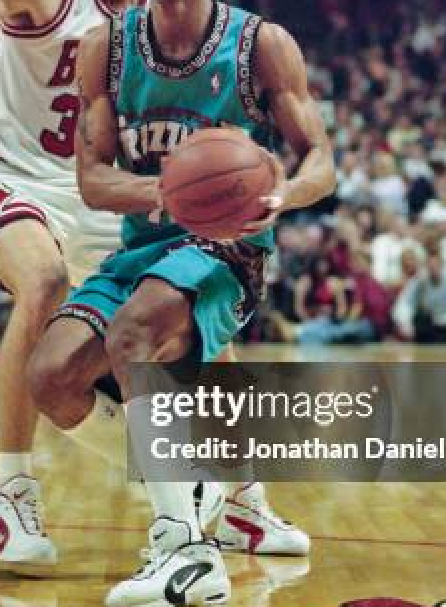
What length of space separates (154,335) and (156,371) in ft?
0.35

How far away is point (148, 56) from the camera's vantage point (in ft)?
16.2

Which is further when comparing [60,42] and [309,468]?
[309,468]

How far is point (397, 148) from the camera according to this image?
63.6 feet

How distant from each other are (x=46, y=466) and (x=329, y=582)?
2915mm

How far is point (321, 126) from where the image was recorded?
16.2ft

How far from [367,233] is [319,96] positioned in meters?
5.88

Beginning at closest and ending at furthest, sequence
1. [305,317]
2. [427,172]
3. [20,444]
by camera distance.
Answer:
1. [20,444]
2. [305,317]
3. [427,172]

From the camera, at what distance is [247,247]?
193 inches

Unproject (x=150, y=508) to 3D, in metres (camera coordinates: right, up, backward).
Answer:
(-0.26, -0.74, -6.36)

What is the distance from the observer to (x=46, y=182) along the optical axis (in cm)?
566

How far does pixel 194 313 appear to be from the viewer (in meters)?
4.73

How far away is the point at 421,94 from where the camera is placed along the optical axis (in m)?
22.2

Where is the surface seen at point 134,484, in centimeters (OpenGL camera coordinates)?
(-35, -72, -701)

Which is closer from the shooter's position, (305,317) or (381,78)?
(305,317)

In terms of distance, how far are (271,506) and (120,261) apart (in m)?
1.76

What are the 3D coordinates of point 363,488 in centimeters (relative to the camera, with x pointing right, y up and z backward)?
(55, -72, -690)

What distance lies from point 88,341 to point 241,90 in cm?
84

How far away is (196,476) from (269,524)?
1.68 feet

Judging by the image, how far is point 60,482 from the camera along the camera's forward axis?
23.1ft

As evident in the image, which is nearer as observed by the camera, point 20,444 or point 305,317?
point 20,444

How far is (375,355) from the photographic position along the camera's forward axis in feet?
45.7

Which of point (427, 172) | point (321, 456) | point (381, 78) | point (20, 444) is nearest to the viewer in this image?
point (20, 444)
